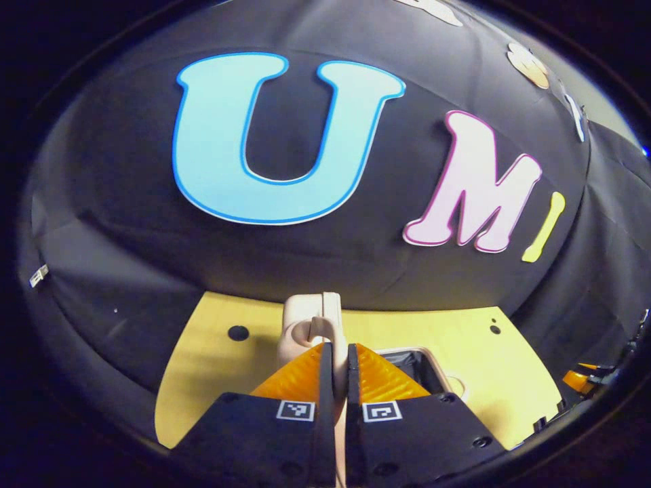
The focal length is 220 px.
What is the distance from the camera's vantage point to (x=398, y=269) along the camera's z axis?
0.45 meters

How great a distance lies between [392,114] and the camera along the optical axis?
248 millimetres

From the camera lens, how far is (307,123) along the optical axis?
0.24 metres

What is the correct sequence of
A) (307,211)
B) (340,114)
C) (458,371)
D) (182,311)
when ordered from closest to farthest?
(340,114) → (307,211) → (458,371) → (182,311)

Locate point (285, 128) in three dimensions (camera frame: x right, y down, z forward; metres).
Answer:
(-0.055, -0.167, 0.242)

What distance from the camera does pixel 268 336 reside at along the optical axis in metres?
0.49

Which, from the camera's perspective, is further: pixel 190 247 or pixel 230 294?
pixel 230 294

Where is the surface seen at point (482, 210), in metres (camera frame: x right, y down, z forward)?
(0.316, -0.081, 0.360)

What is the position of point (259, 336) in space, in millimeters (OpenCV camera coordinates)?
(-168, 256, 483)

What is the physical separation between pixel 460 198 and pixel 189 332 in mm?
687

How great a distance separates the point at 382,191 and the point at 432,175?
9.3 cm

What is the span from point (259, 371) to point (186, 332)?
21.4cm

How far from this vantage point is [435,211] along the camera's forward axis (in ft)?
1.16

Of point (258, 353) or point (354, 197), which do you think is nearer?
point (354, 197)

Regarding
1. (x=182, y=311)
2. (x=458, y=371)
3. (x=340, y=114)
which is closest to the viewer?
(x=340, y=114)

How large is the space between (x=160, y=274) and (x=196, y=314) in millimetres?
154

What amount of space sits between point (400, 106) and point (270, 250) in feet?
1.12

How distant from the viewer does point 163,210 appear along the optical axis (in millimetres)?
297

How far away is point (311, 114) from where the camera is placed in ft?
0.77

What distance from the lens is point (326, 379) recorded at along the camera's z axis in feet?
0.28

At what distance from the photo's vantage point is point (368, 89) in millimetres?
216

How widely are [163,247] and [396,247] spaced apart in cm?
47.1
